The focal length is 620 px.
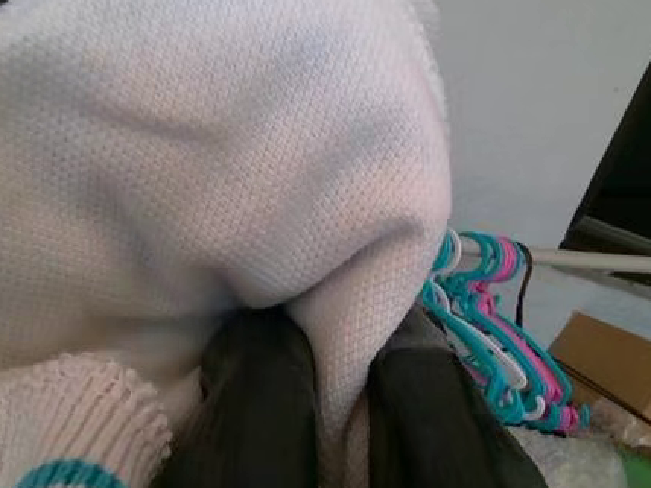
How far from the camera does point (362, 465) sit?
7.5 centimetres

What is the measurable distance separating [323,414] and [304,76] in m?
0.041

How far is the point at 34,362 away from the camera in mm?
73

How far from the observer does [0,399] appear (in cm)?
6.3

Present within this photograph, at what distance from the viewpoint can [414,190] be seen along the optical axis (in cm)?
7.3

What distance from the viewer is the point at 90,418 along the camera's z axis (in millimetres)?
61

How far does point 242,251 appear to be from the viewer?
6.9cm

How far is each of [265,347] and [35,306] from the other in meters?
0.027

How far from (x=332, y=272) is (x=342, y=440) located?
0.022 meters

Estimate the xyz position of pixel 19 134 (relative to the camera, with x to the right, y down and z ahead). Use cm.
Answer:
(-3.2, -1.1, 6.3)

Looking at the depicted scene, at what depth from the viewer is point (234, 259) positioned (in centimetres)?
6.9

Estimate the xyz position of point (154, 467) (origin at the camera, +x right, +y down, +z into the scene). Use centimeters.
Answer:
(-1.8, 2.3, 6.2)

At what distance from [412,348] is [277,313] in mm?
18

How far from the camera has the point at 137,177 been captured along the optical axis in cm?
6.5

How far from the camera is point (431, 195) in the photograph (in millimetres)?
74

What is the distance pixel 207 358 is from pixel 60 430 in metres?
0.021

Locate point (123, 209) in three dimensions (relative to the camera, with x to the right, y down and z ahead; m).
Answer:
(-0.022, -0.004, 0.066)

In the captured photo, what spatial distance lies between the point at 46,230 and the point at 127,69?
19mm
